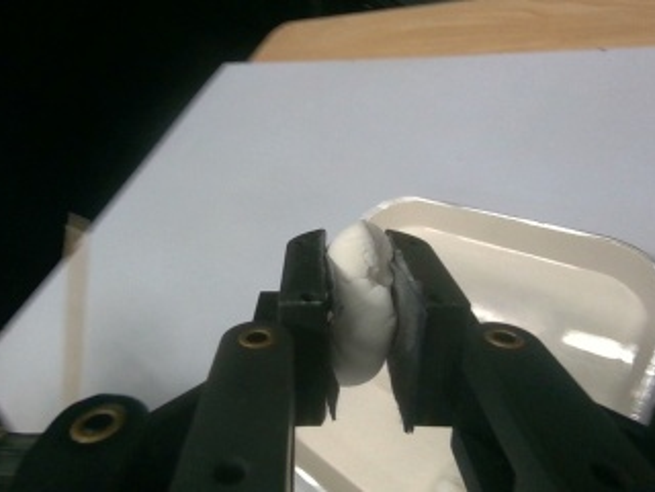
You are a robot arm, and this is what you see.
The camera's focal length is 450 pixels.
distance the spot at column 434, row 349 to the white marshmallow located at column 359, row 302 (m) ... 0.019
closest to lens, the white marshmallow located at column 359, row 302 or the spot at column 54, row 365 ... white marshmallow located at column 359, row 302
the spot at column 621, row 121 vs the spot at column 434, row 349 closest ... spot at column 434, row 349
